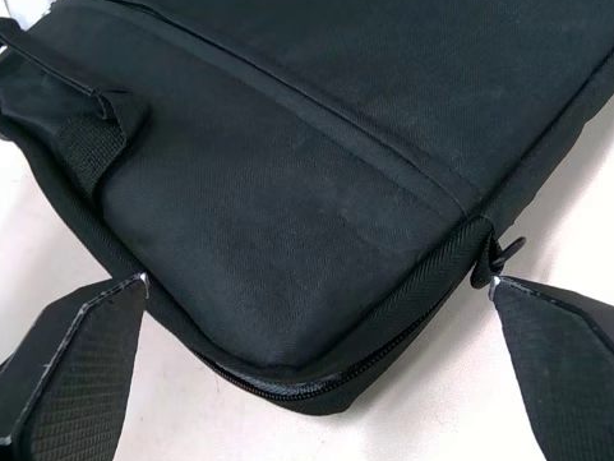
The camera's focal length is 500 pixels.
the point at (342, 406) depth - 0.188 meters
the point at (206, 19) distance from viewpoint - 0.239 meters
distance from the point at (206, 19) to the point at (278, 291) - 0.145 meters
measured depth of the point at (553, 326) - 0.085 meters
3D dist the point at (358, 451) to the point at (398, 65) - 0.150 meters
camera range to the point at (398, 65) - 0.191 meters
